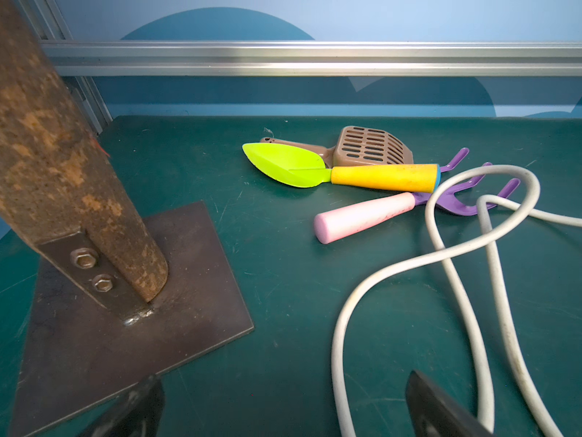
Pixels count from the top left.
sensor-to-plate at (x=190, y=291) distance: 0.178 metres
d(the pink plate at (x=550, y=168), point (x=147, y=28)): Can't see any pink plate
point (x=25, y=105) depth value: 0.090 metres
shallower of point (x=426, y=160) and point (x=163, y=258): Point (x=163, y=258)
